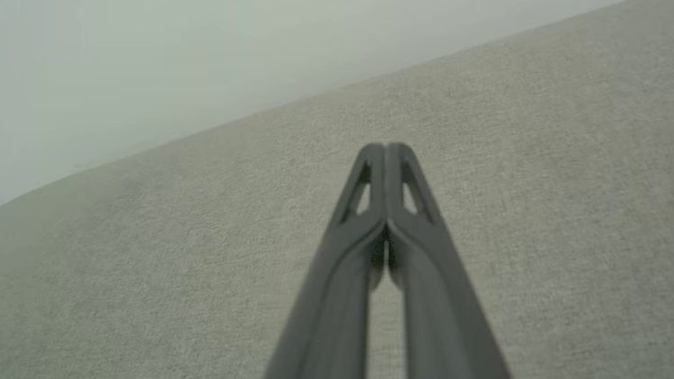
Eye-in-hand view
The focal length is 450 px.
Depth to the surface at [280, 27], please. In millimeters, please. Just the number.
634
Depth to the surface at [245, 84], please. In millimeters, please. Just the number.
708
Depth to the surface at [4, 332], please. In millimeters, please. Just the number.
401
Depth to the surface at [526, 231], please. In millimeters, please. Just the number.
245
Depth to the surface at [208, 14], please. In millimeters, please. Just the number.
639
